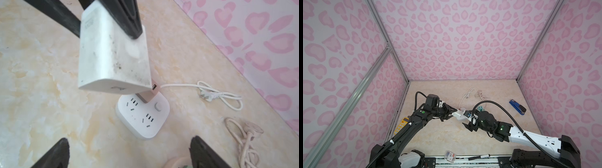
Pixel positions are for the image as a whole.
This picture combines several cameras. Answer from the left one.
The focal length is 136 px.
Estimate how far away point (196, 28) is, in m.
0.540
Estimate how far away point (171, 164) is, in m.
0.245
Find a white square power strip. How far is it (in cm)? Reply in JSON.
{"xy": [143, 116], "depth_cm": 26.6}
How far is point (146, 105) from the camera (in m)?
0.280
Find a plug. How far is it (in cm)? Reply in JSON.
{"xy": [113, 55], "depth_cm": 8.4}
